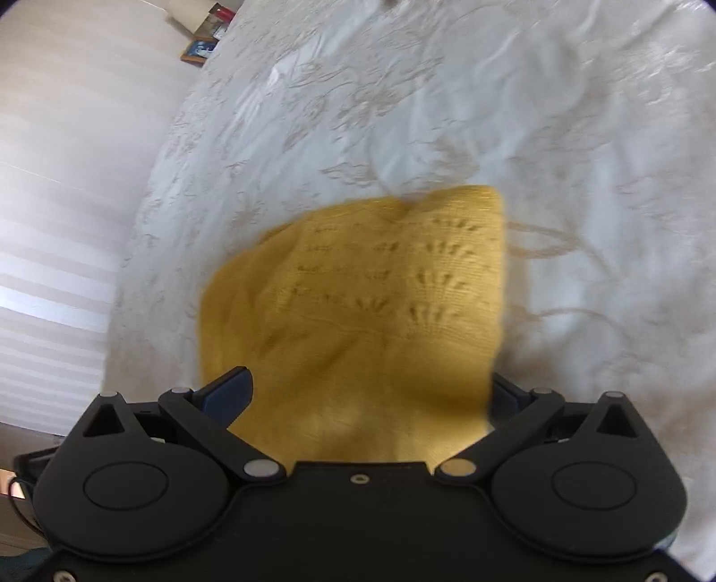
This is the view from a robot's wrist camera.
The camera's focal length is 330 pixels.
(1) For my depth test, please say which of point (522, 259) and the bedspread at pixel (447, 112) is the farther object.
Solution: The bedspread at pixel (447, 112)
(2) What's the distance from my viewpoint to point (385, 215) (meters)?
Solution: 0.160 metres
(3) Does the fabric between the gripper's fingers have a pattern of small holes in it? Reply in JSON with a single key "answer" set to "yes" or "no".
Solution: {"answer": "yes"}
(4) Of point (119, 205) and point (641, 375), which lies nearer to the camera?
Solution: Point (641, 375)
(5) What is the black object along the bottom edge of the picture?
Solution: It is a two-fingered robot gripper.
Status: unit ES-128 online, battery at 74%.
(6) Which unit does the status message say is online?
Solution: The unit online is ES-128.
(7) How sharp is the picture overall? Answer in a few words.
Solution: Somewhat soft and blurry.
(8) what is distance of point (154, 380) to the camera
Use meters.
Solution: 0.373 metres
